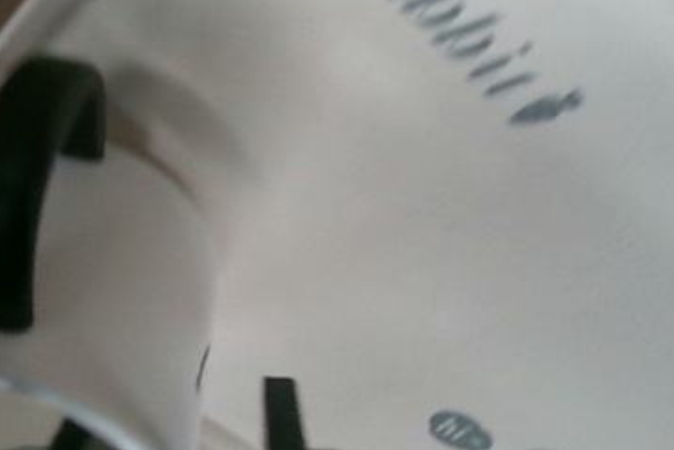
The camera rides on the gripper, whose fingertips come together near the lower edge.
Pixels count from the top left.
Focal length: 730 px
finger alignment to the tray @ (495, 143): Right: 0.08 m, up: 0.07 m
forward distance from fingertips along the approach axis to the tray: 0.03 m
